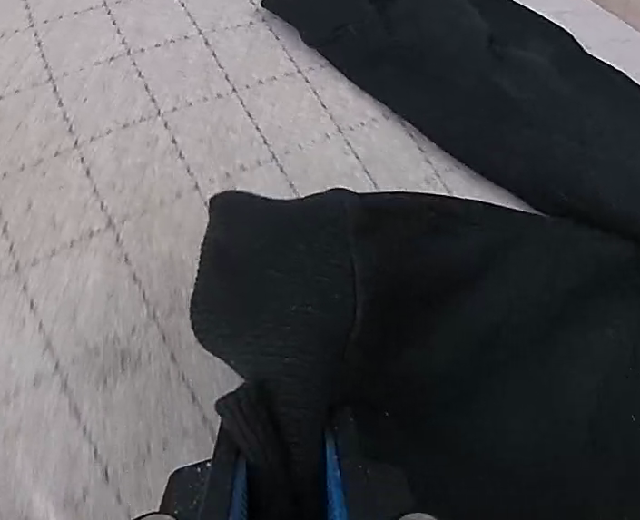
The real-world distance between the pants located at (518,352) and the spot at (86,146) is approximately 181 mm.
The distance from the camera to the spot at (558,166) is 257 mm.
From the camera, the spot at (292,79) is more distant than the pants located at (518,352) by 69 mm.
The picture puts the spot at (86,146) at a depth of 204 mm.
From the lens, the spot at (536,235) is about 213 mm away.
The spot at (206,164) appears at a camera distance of 219 mm.
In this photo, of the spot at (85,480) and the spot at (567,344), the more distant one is the spot at (567,344).
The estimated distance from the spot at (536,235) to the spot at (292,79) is 134 mm.
